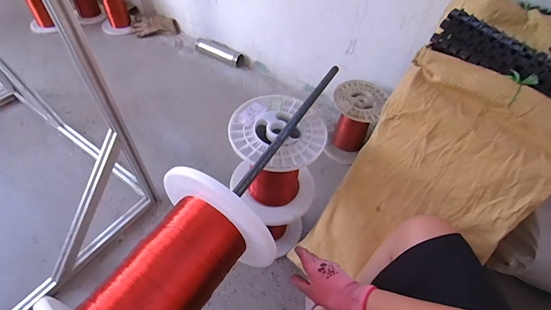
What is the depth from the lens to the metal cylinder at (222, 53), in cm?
147.3
